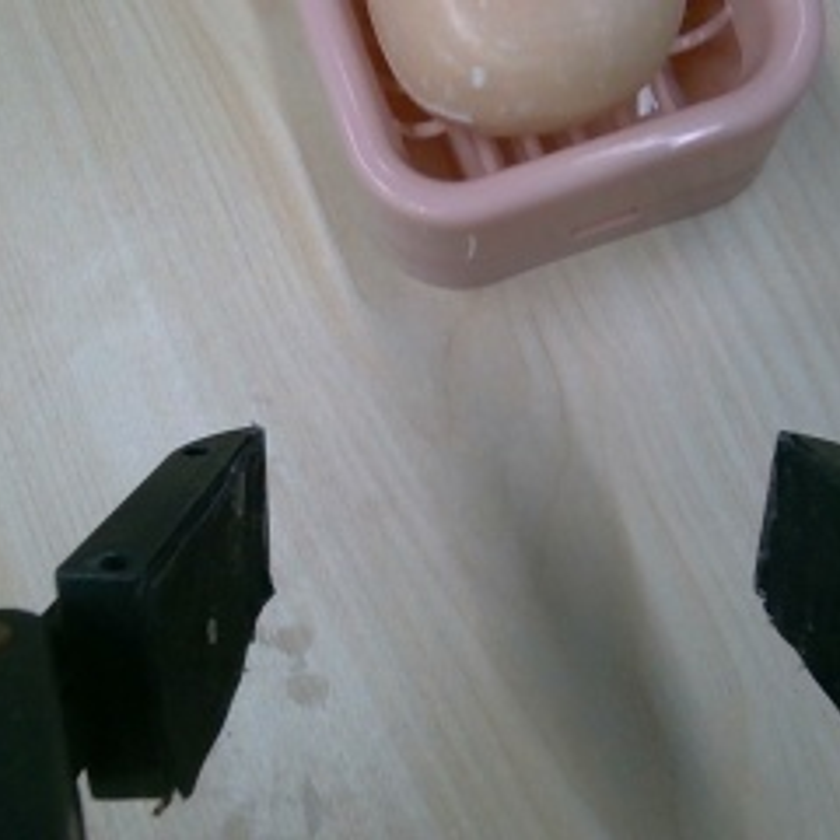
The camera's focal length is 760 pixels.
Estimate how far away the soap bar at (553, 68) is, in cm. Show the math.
Real size ≈ 4.5 cm
Opposite edges: (393, 68), (659, 68)
Apparent size = 659 − 393 = 266 px
Distance from the camera = focal length × real size ÷ apparent size = 760 × 4.5 ÷ 266 = 12.9 cm
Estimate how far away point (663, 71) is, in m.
0.14
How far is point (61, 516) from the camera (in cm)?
16.4
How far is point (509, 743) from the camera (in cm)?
15.1
